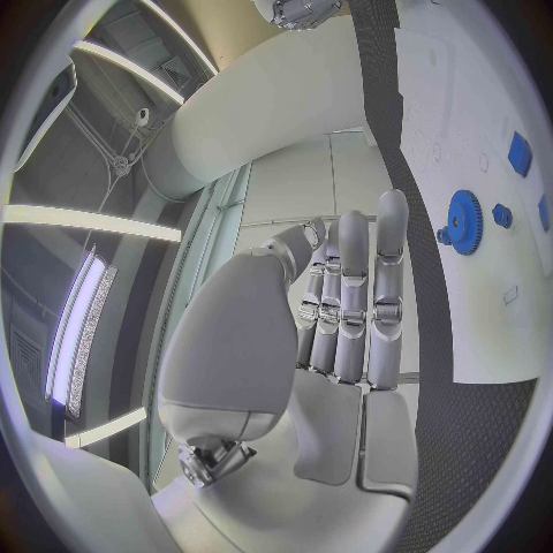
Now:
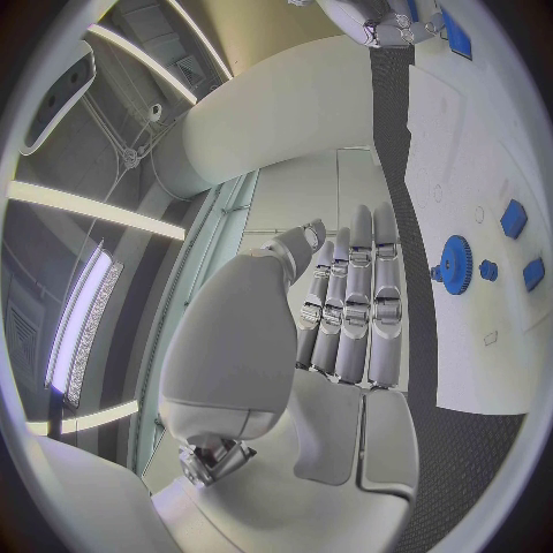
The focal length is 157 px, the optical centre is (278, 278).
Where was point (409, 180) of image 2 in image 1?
[405, 146]
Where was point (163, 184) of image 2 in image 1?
[155, 188]
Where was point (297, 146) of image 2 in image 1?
[289, 134]
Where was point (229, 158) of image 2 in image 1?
[221, 153]
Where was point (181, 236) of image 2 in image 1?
[178, 238]
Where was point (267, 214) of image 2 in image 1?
[263, 206]
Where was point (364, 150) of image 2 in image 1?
[357, 132]
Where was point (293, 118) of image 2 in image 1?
[282, 105]
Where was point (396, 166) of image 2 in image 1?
[391, 136]
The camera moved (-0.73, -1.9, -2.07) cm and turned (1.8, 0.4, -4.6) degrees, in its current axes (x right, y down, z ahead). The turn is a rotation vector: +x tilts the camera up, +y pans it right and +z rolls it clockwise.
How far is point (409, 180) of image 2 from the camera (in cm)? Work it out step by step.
Same point in image 1: (405, 146)
Lens distortion: too large to triangulate
Estimated depth ~ 25.2 cm
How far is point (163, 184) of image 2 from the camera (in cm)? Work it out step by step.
Same point in image 1: (155, 188)
Lens distortion: too large to triangulate
Estimated depth ~ 138.9 cm
